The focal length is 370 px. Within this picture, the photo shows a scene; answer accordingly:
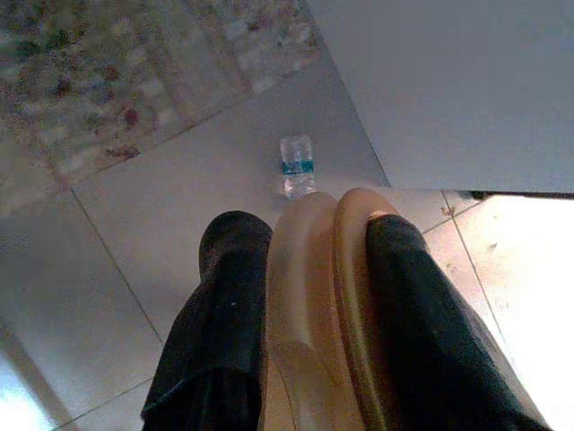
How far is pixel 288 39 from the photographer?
64.6 centimetres

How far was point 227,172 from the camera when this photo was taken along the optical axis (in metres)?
0.652

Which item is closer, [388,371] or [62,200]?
[388,371]

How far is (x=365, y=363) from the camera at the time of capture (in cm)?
6.1

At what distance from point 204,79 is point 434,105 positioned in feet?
1.299

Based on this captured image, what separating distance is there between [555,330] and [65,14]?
1.145m

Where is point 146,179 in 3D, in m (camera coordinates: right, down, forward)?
(-0.251, -0.064, 0.642)

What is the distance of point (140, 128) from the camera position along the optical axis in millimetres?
636

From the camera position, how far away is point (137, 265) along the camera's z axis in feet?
2.117

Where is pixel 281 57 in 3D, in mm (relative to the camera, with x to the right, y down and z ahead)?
(-14, -280, 648)

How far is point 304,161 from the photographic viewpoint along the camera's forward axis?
2.088 ft

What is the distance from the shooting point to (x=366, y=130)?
2.222 feet

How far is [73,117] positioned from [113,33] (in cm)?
15.7

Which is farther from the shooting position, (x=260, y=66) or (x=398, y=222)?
(x=260, y=66)

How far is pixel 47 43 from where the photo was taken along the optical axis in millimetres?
612

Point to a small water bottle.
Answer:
[296, 165]

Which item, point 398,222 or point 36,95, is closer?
point 398,222

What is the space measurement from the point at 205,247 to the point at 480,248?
77.6 centimetres
